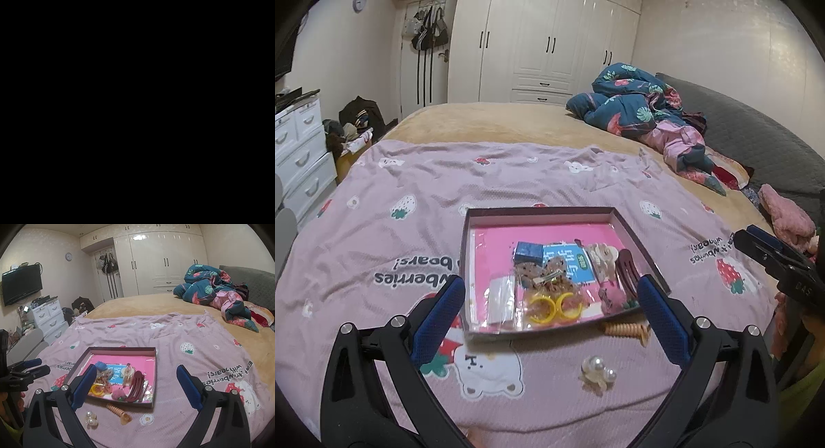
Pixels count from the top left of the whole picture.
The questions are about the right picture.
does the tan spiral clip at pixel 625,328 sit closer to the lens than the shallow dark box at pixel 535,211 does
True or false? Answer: true
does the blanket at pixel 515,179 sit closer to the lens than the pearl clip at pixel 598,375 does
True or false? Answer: false
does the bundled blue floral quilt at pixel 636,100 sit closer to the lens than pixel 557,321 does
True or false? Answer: false
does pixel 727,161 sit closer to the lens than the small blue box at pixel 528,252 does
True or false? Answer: false
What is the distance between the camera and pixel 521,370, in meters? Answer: Somewhere near 0.201 m.
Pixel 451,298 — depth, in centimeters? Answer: It's about 9.2 cm away.
